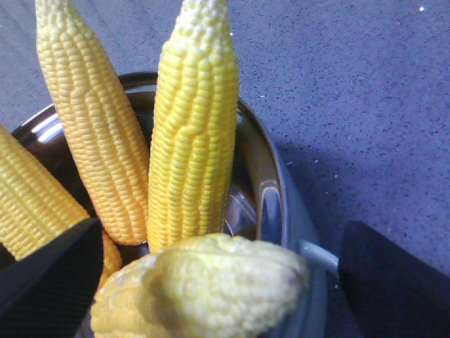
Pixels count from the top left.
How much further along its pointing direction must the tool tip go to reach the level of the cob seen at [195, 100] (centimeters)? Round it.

About 7 centimeters.

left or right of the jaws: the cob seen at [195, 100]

Left.

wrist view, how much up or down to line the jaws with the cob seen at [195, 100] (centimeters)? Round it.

4 centimeters up.

